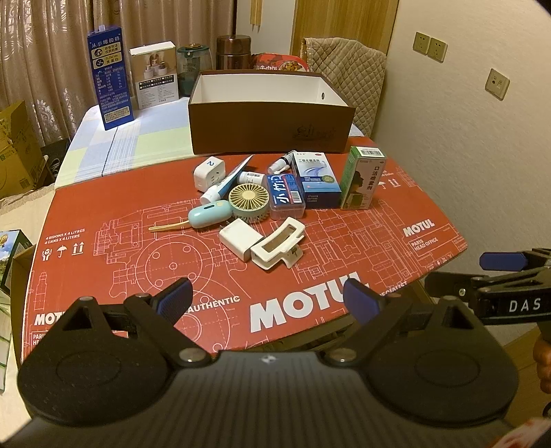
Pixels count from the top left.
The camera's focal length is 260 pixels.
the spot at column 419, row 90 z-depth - 0.85 metres
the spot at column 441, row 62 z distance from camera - 0.69 metres
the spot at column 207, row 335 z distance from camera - 0.28 metres
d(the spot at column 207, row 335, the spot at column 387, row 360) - 0.27 metres
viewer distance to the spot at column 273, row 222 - 0.41 metres
